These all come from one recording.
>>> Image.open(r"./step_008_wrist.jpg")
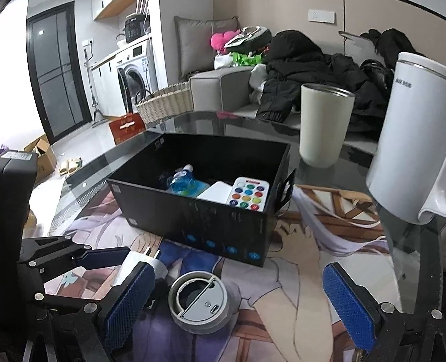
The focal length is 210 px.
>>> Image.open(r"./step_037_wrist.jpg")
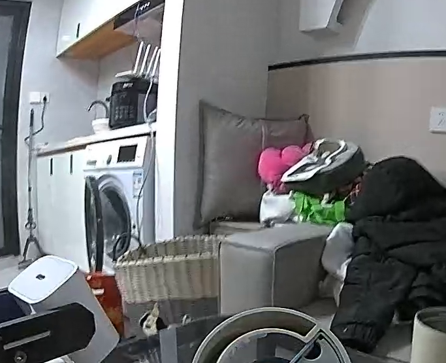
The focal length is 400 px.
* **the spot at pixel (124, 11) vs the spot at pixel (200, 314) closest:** The spot at pixel (200, 314)
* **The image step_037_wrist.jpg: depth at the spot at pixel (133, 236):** 66 inches
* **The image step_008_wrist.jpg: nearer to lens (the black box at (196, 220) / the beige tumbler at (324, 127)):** The black box
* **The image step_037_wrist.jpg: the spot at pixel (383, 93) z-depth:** 58 inches
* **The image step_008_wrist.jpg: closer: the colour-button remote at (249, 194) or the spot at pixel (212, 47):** The colour-button remote at (249, 194)
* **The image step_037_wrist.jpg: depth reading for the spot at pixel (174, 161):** 62 inches
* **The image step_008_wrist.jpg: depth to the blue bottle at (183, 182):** 9 inches
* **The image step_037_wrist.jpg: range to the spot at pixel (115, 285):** 59 inches
